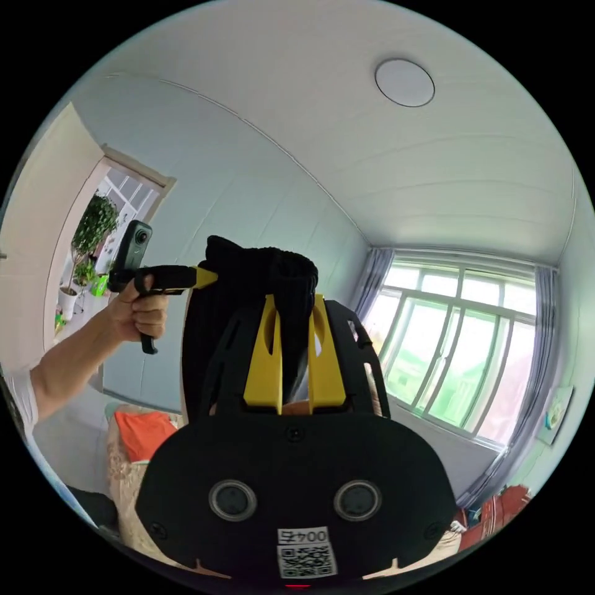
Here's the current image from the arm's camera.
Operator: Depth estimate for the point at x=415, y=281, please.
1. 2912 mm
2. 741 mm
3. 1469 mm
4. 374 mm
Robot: 1
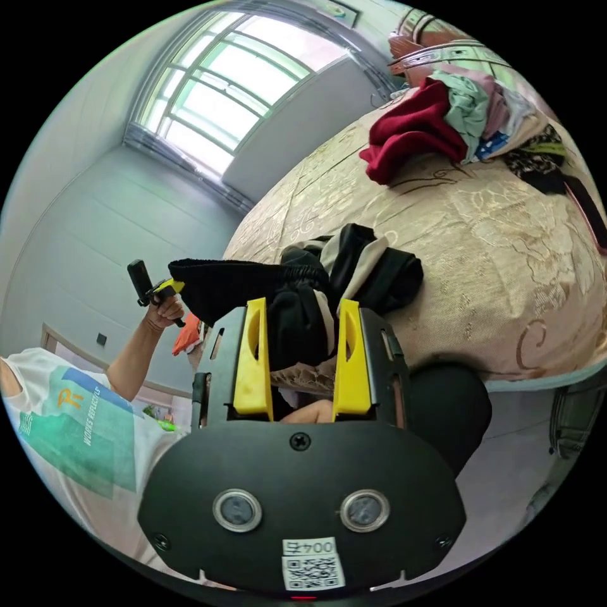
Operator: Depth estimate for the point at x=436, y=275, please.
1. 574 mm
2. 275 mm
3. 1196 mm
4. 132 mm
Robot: 2
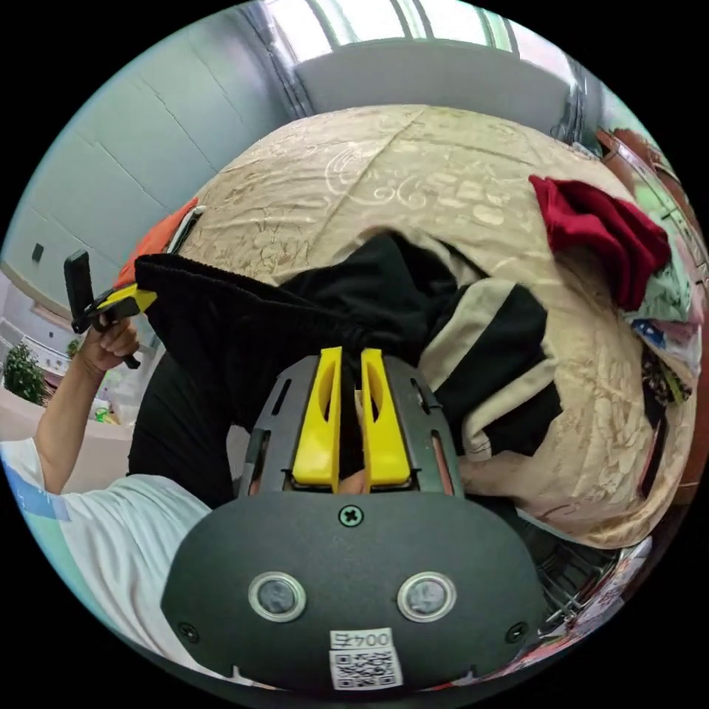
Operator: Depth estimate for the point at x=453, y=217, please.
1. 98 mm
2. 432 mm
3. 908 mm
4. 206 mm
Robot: 2
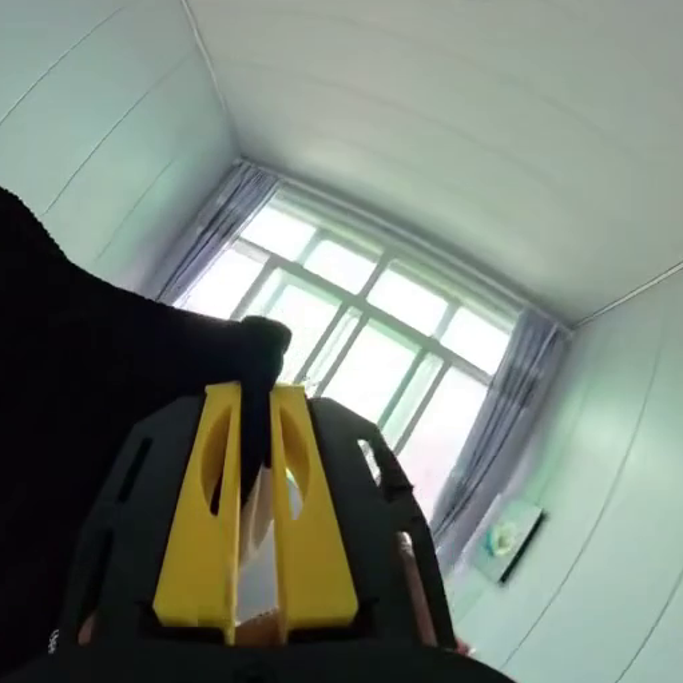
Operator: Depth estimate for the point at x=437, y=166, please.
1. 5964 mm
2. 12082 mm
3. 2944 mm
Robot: 3
